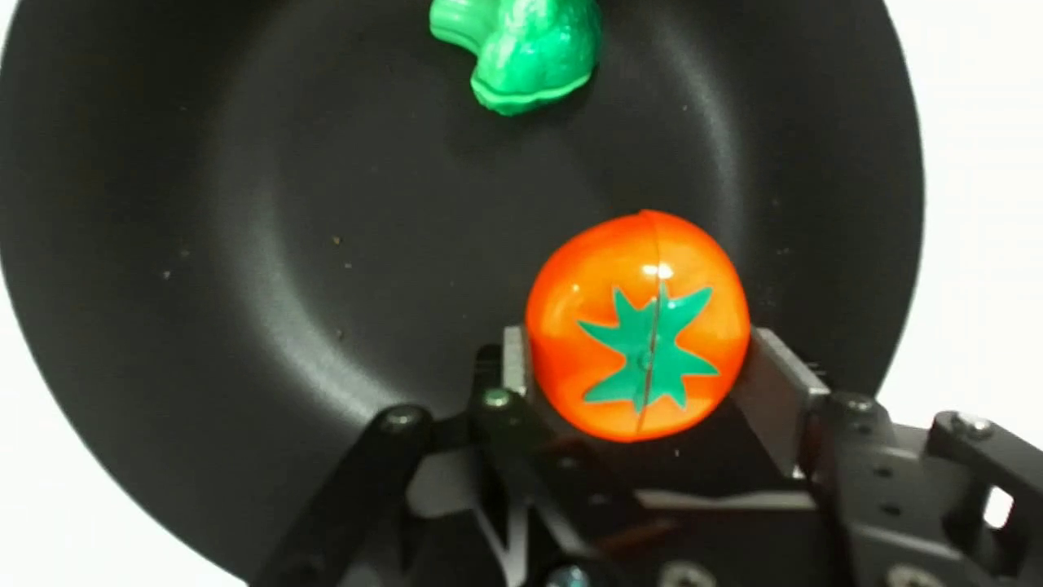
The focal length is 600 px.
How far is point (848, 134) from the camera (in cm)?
18.1
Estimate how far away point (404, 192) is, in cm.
25.2
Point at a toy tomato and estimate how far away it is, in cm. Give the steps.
Location: (635, 312)
Opposite edges: (608, 221), (667, 434)
Size in pixels = sqrt((667 - 608)^2 + (434 - 221)^2) = 221 px
Physical size: about 5.7 cm
Depth = focal length * physical size / size in pixels = 600 * 5.7 / 221 = 15.5 cm
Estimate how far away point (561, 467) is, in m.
0.10
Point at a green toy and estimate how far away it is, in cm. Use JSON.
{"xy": [534, 37], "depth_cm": 19.9}
